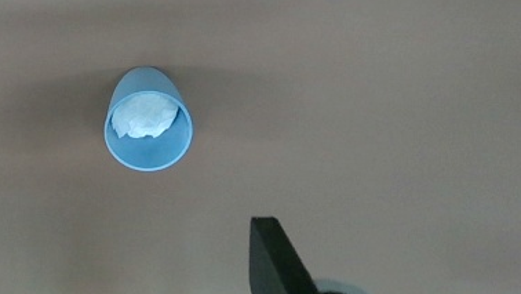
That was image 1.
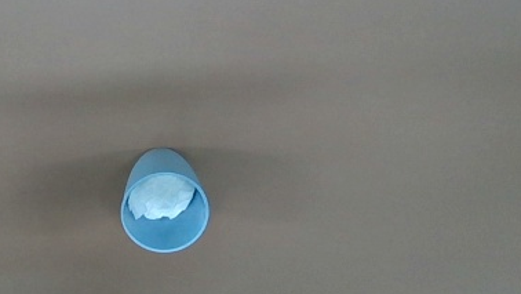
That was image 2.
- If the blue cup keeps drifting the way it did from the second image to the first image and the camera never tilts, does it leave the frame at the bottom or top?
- Top.
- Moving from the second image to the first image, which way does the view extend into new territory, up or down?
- Down.
